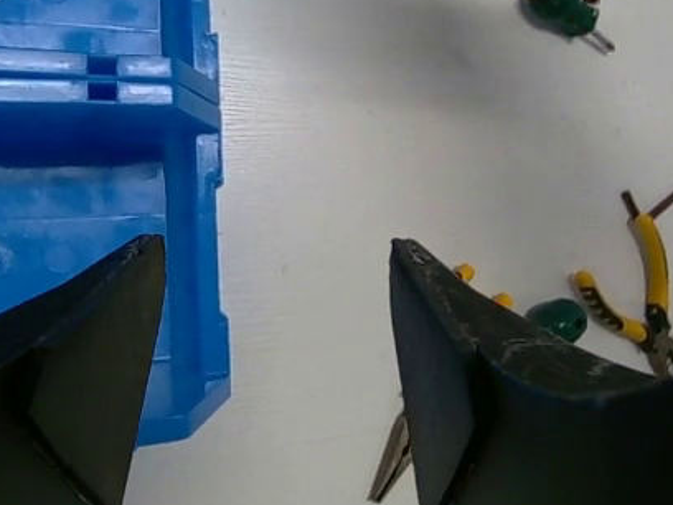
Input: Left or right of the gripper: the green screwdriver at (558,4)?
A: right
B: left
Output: A
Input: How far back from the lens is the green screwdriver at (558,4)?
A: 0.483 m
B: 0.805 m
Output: A
